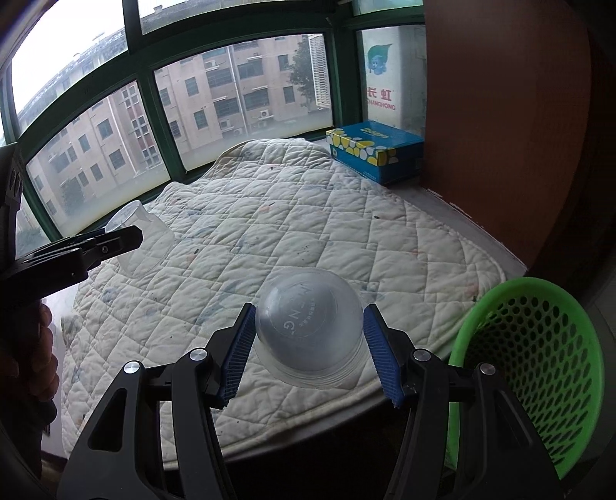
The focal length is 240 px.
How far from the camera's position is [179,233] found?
468mm

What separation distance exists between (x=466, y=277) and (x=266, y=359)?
29.1 cm

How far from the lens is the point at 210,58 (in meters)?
0.495

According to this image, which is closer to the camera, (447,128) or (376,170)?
(447,128)

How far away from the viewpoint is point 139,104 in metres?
0.480

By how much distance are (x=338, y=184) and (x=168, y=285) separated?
0.398m

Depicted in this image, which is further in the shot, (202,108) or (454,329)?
(202,108)

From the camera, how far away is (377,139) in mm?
481

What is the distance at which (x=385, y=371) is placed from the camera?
0.078 metres

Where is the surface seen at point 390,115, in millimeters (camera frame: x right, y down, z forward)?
(354, -582, 883)

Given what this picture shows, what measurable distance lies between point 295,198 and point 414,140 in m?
0.298

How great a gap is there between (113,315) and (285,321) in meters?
0.413

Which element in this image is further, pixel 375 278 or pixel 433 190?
pixel 433 190

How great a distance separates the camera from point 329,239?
386 millimetres

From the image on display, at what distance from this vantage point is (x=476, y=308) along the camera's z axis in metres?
0.194

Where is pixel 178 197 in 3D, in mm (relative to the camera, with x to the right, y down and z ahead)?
(-362, -142, 571)

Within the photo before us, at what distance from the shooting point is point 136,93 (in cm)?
45.1

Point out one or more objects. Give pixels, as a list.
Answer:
- green perforated plastic basket (539, 358)
- clear domed plastic lid (310, 331)
